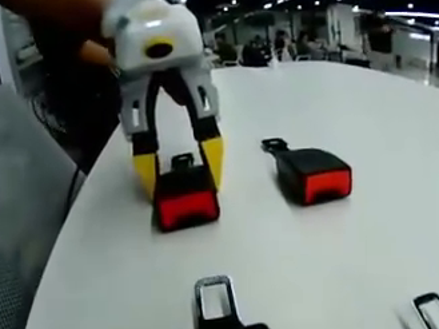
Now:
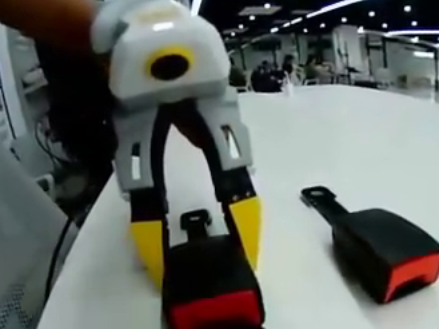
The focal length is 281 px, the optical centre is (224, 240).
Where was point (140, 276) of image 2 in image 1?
[137, 197]
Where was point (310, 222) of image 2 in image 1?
[265, 162]
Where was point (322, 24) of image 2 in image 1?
[316, 2]
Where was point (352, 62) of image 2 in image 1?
[345, 40]
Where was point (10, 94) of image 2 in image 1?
[4, 71]
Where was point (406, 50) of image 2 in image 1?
[402, 31]
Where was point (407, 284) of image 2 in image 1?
[323, 191]
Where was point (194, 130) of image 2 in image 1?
[177, 90]
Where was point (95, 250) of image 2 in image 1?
[101, 186]
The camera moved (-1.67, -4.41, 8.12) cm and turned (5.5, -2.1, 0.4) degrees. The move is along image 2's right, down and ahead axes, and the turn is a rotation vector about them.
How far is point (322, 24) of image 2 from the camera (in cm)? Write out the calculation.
Same point in image 1: (316, 2)
Lens distortion: too large to triangulate
Depth ≈ 438.4 cm
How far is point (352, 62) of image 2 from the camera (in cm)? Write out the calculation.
Same point in image 1: (345, 40)
Lens distortion: too large to triangulate
Depth ≈ 447.6 cm
